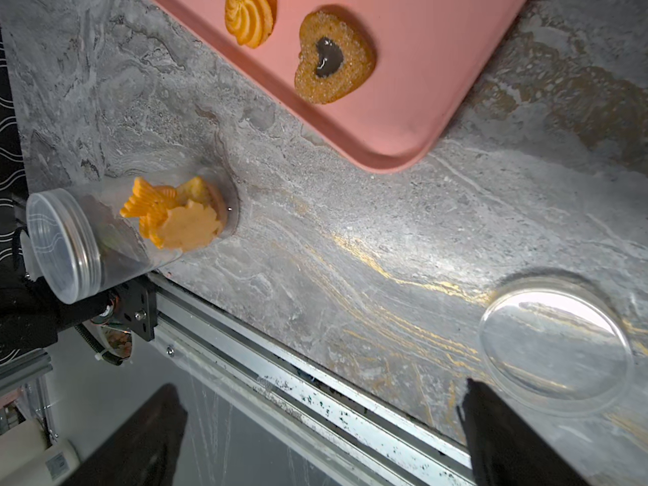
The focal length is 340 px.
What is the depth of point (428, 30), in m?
0.174
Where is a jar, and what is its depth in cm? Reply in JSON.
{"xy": [93, 250], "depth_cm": 19.7}
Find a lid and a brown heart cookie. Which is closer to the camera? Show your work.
Lid: at (557, 355), depth ~ 17.5 cm
Brown heart cookie: at (335, 67), depth ~ 19.6 cm
Depths: 17.5 < 19.6
Answer: lid
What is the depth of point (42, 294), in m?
0.358
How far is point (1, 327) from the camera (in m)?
0.313
